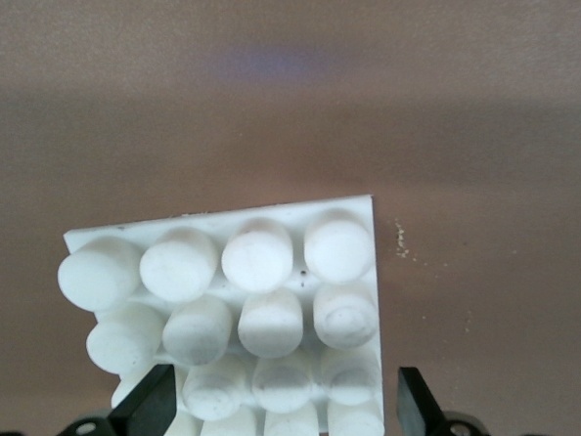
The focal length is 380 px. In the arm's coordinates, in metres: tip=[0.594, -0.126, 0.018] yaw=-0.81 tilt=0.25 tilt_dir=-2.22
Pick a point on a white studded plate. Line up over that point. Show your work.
White studded plate: pixel (245, 324)
Going straight down, the gripper lands at: (290, 361)
Error right in the image ≈ -0.018 m
Error up in the image ≈ 0.023 m
Image right, in the arm's axes = (cos(yaw), sin(yaw)) = (cos(-0.81), sin(-0.81)) = (0.689, -0.724)
Image up, in the arm's axes = (-sin(yaw), cos(yaw)) = (0.724, 0.689)
Move = error right * image right + error up * image up = -0.018 * (0.689, -0.724) + 0.023 * (0.724, 0.689) = (0.004, 0.029) m
Target = tip + move = (0.594, -0.126) + (0.004, 0.029) = (0.598, -0.097) m
Length of the move = sqrt(0.004^2 + 0.029^2) = 0.029 m
Lined up before the move (within 0.02 m)? 0.029 >= 0.02, so no
